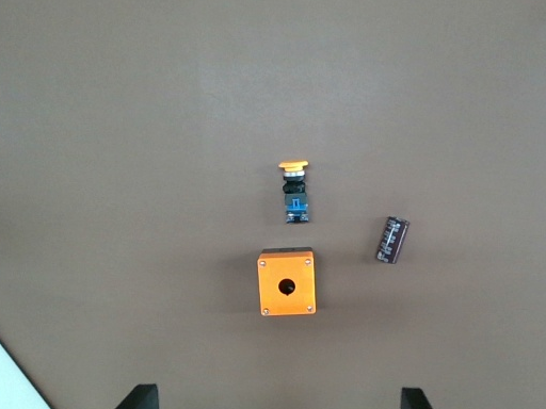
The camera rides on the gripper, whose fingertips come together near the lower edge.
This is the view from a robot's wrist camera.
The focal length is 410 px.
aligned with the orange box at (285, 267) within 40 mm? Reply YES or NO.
YES
